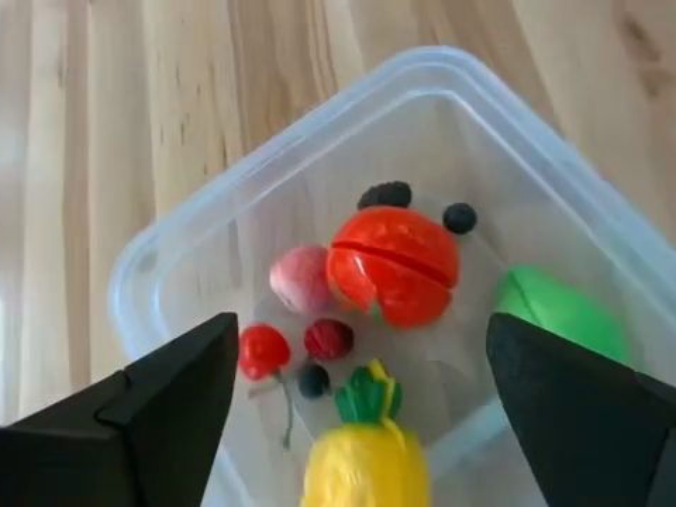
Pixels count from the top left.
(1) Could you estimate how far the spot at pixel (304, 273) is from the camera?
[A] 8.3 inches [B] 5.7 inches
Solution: A
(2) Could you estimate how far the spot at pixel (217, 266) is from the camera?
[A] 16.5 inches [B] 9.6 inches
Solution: B
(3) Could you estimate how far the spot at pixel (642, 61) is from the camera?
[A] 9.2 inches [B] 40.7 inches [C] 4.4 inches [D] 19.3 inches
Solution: A
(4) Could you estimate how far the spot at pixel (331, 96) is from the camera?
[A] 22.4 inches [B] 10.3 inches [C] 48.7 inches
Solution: B
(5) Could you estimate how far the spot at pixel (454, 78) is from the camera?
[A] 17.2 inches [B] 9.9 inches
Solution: B
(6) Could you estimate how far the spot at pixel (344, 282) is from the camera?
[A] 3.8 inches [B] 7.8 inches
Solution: B
